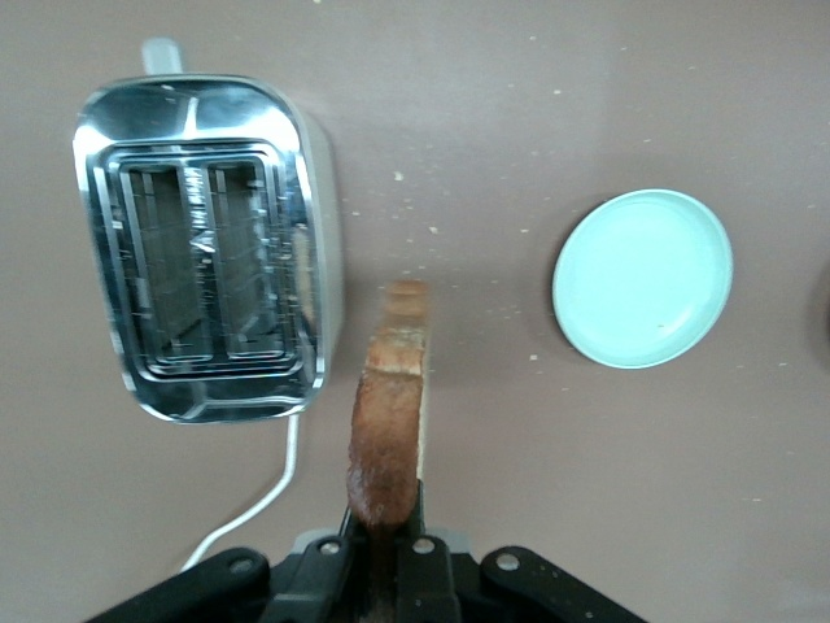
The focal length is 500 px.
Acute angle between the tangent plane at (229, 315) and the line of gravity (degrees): 45
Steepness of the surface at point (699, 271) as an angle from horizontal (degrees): 14
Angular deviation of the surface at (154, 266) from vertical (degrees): 12
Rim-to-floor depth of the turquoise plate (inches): 0.6
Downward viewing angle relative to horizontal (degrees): 75
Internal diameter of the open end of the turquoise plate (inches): 7.4
